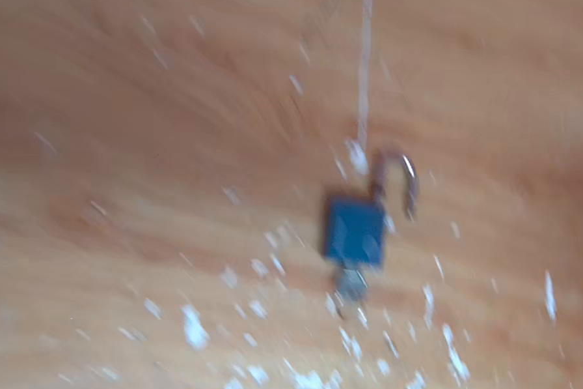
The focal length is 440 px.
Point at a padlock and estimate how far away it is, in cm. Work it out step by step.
Location: (354, 238)
Endpoints: (329, 200), (385, 235)
Size in pixels = sqrt((385 - 329)^2 + (235 - 200)^2) = 66 px
Actual size ≈ 4.0 cm
Depth = focal length * actual size / size in pixels = 440 * 4.0 / 66 = 26.7 cm
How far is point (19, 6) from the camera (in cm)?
22.6
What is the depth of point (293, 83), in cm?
26.9
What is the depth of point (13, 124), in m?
0.224
